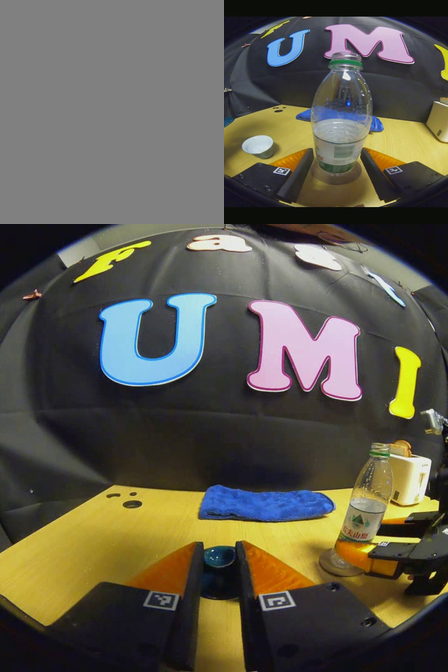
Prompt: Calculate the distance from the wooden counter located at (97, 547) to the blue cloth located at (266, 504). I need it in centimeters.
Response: That's roughly 42.9 cm.

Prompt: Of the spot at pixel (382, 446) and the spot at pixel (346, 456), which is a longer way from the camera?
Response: The spot at pixel (346, 456), by depth.

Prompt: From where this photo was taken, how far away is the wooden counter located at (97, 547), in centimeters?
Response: The wooden counter located at (97, 547) sits about 27.6 cm away.

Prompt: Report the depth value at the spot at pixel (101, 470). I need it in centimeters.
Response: 58.4 cm or so.

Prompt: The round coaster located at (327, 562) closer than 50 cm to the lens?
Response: Yes.

